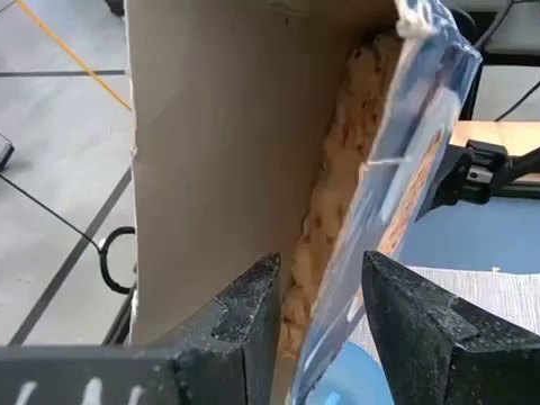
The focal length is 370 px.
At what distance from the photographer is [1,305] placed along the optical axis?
1.73m

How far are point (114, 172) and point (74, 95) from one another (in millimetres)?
1160

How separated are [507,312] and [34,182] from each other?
2.52 meters

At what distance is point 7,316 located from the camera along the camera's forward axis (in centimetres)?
168.0

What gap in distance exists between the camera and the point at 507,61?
2.234 ft

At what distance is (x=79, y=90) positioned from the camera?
2.92 m

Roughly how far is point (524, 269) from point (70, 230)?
6.602 feet

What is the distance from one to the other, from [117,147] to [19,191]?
0.61 meters

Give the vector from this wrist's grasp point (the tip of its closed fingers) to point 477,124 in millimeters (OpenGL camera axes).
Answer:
(368, 165, -540)

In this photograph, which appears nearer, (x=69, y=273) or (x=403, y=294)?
(x=403, y=294)

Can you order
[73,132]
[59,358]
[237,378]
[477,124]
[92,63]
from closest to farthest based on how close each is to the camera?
[59,358] → [237,378] → [477,124] → [73,132] → [92,63]

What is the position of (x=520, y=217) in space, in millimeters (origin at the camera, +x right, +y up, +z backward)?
(372, -23, -513)

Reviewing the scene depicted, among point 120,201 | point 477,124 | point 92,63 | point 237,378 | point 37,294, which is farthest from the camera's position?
point 92,63

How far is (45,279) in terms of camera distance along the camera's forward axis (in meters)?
1.76

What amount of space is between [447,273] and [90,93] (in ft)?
9.80

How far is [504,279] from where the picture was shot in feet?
1.52

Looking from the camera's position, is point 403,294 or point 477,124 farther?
point 477,124

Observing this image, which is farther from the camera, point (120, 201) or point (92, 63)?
point (92, 63)

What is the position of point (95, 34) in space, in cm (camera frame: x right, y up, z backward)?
(-164.2, 158.7, -353.9)

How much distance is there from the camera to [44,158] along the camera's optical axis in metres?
2.41

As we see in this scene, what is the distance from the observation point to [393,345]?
0.08m

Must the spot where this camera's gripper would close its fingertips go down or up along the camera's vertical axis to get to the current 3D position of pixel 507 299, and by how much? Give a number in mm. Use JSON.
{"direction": "down", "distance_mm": 106}

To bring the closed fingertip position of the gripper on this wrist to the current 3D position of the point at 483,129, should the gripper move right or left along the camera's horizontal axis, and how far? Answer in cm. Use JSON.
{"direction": "right", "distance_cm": 37.1}

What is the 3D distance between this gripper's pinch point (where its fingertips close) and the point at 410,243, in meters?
0.47

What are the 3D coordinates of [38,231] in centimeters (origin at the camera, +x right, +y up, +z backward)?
(-121.5, -15.2, -198.8)

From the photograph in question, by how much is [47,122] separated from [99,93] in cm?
40.9

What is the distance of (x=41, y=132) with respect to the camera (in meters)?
2.64
